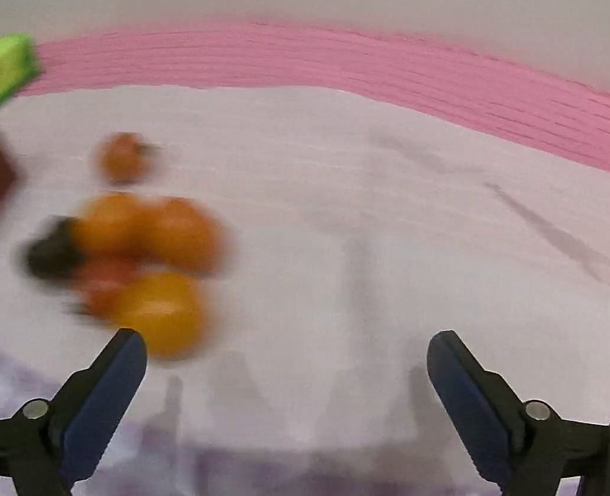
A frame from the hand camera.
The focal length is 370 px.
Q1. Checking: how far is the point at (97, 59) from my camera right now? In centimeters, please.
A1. 32.5 cm

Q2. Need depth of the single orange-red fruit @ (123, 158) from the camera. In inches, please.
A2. 7.6 in

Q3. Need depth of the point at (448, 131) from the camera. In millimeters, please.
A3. 242 mm

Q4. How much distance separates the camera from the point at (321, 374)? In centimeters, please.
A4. 14.8 cm

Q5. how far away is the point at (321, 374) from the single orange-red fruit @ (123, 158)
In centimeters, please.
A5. 16.1 cm

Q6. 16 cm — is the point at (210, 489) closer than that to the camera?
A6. Yes

